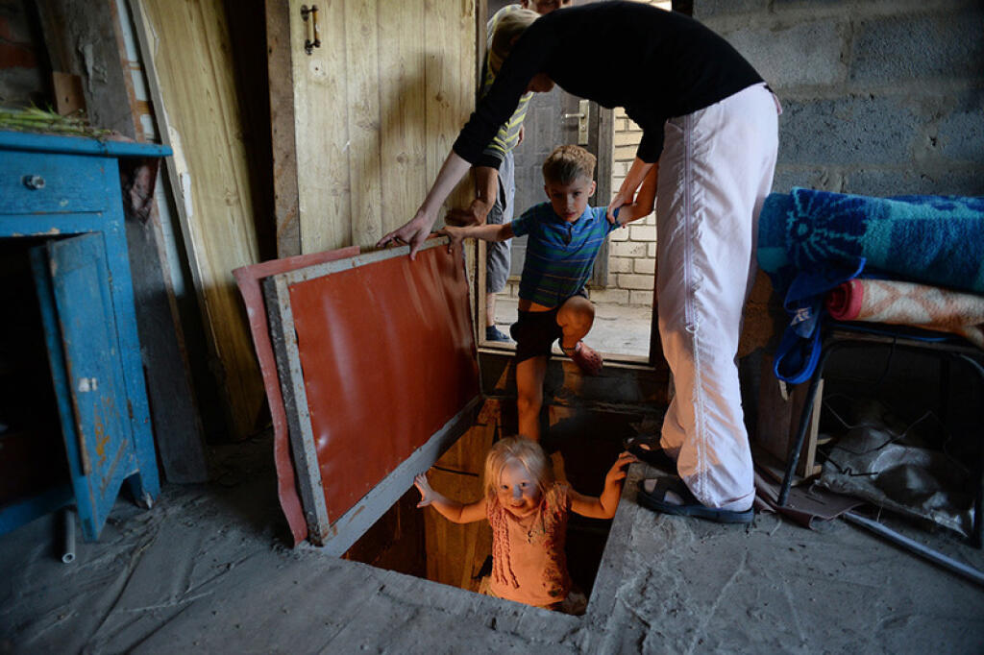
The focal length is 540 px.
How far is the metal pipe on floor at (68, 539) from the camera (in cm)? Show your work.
Edges: (70, 508), (67, 564)
Real span ≈ 16.8 cm
Span in pixels = sqrt((70 - 67)^2 + (564 - 508)^2) = 56 px
Distance = focal length * real span / span in pixels = 540 * 16.8 / 56 = 162.0 cm
